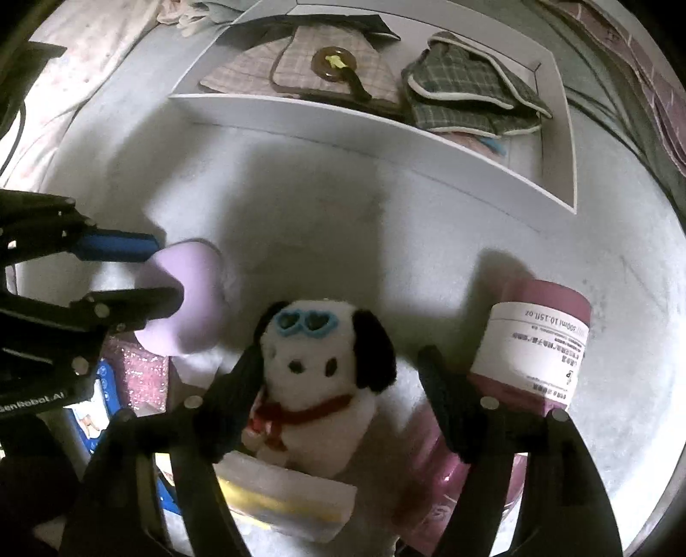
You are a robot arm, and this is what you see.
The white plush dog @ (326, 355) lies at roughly 4 in from the camera.
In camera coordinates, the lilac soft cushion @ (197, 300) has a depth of 5 in.
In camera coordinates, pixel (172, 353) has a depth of 5 in.
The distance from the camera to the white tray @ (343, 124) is 5 in.
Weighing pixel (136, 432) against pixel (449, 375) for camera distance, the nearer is pixel (136, 432).
